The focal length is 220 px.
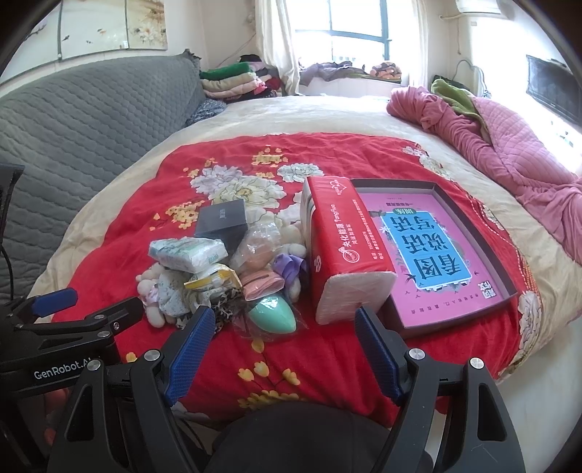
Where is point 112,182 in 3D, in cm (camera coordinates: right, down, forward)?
(-62.0, -23.7, 59.9)

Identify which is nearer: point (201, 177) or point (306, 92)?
point (201, 177)

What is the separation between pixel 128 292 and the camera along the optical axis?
278 mm

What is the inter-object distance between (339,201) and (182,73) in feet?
5.486

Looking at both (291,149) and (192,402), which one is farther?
(291,149)

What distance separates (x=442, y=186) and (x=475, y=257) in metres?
0.227

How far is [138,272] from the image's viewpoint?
30.4 centimetres

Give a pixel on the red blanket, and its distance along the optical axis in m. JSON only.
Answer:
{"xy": [226, 357], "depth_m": 0.220}

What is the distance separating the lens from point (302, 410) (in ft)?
0.598

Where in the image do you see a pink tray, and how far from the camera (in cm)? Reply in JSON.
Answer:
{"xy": [445, 258], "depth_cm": 28.7}

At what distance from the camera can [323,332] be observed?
231 mm

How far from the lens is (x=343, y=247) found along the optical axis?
0.208 metres

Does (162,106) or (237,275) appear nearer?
(237,275)

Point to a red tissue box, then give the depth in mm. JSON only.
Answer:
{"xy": [342, 247], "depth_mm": 208}

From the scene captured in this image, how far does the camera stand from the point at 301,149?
1.955 ft

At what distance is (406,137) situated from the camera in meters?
0.724

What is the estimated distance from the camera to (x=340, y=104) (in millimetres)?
1205

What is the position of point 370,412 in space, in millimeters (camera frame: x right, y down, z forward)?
(94, 182, 190)

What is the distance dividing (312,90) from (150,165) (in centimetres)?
248.8

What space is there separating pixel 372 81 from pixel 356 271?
313.7cm
